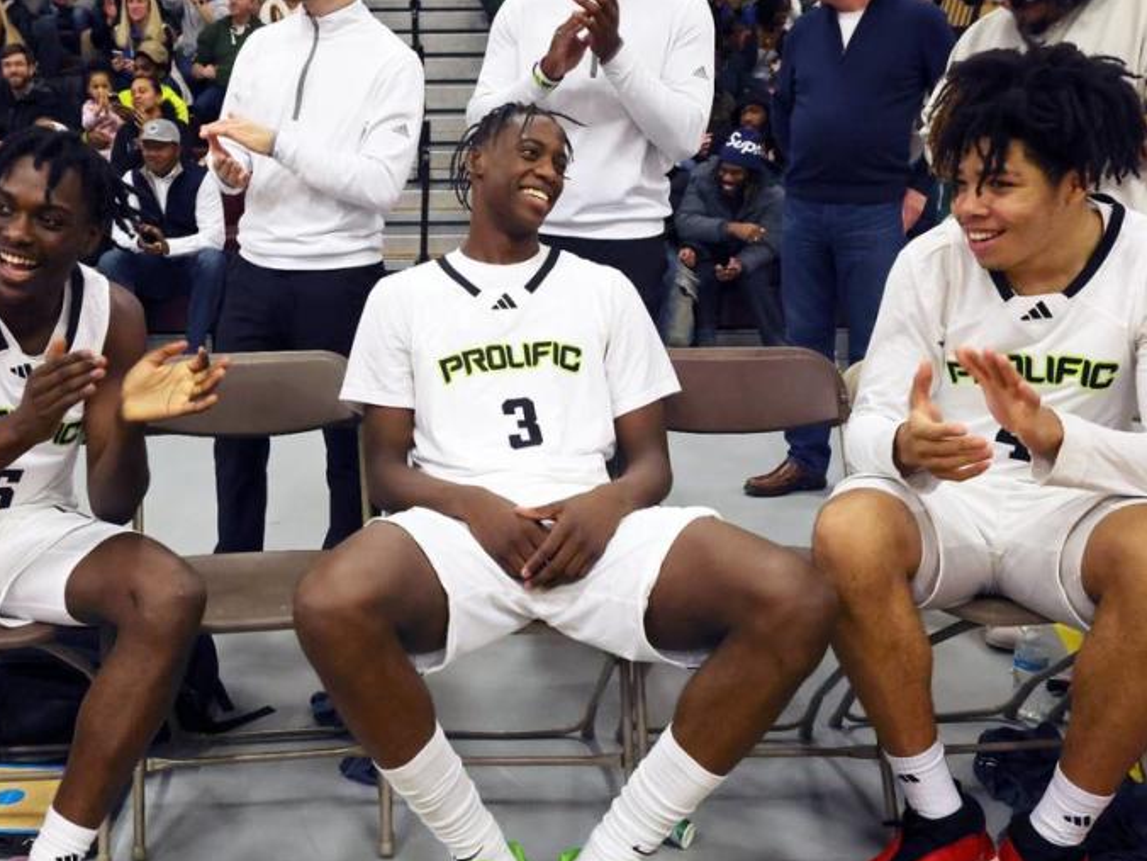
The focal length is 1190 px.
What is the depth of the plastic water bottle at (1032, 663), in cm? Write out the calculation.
Edge pixels: (1040, 626), (1035, 725)
Actual size ≈ 26.0 cm
Size in pixels = √((1040 - 1035)² + (725 - 626)²) = 99 px
Depth = focal length × actual size / size in pixels = 1190 × 26.0 / 99 = 312.5 cm
